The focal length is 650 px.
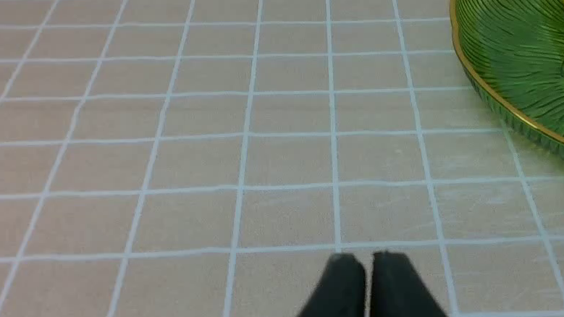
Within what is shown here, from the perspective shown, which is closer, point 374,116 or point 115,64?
point 374,116

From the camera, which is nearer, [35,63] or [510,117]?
[510,117]

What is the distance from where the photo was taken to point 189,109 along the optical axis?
0.372m

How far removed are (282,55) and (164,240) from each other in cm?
15.5

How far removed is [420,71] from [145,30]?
18.0 cm

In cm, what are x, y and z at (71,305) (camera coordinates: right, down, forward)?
(-8.5, 6.0, 28.0)

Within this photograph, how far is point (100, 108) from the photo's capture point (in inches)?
14.82

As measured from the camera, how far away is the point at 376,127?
353 millimetres

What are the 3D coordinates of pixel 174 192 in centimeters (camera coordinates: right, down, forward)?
(-5.1, 1.6, 32.6)

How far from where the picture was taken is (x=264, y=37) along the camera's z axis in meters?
0.424

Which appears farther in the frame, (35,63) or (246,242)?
(35,63)

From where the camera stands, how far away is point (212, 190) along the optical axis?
1.064 ft

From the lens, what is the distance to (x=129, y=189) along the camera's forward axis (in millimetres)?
328

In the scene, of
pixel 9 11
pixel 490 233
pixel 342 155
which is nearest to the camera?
pixel 490 233

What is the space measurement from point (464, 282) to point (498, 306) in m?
0.017

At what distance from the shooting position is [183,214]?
314mm

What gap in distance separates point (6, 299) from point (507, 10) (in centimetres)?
31.7

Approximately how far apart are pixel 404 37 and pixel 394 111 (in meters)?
0.078

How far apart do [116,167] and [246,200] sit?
70 mm

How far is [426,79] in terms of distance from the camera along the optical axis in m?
0.383

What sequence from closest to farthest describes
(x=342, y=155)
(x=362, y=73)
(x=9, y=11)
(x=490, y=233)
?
(x=490, y=233) < (x=342, y=155) < (x=362, y=73) < (x=9, y=11)

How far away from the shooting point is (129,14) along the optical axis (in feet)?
1.481

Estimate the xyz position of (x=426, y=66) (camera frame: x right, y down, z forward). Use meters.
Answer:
(0.088, -0.057, 0.394)
